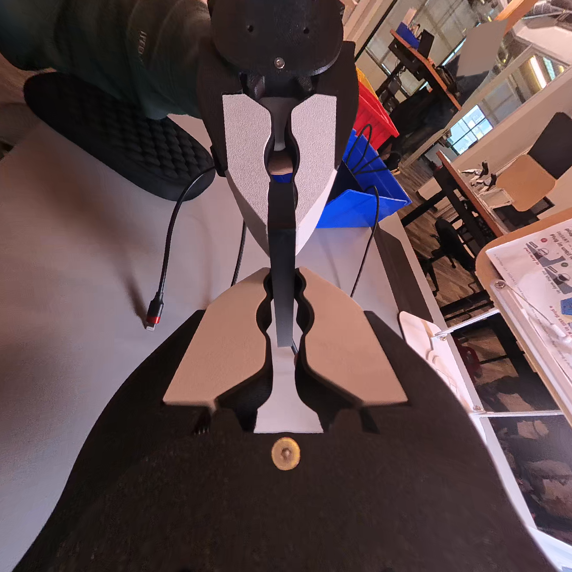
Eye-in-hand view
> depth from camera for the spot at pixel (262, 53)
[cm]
13.0cm, roughly.
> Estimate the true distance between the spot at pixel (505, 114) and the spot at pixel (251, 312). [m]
Close to 6.897m.
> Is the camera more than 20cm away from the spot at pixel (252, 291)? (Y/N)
N.
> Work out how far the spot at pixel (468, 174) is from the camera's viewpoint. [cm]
Looks like 206.6cm.
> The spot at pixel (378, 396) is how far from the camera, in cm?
Around 6.4cm.
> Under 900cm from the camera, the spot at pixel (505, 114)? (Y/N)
Y.
